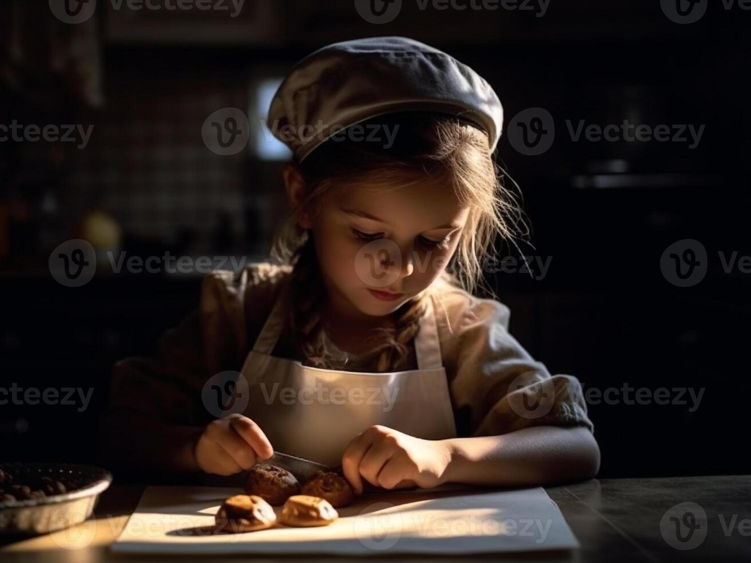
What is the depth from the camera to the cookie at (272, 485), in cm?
99.3
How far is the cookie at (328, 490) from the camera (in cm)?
96.8
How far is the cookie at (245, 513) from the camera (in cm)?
87.7
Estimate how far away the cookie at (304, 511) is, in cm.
89.0
